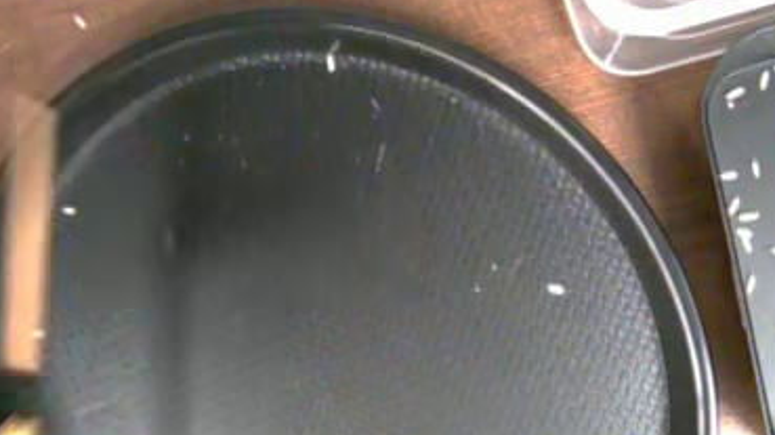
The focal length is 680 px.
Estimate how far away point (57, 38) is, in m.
0.319
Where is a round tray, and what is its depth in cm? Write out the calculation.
Location: (379, 326)
Edges: (45, 336), (702, 336)
Size in the image = 702 - 45 = 657 px
True size ≈ 31.4 cm
Distance from the camera = focal length · true size / size in the image = 680 · 31.4 / 657 = 32.5 cm
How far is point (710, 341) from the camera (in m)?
0.284
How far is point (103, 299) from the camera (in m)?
0.339
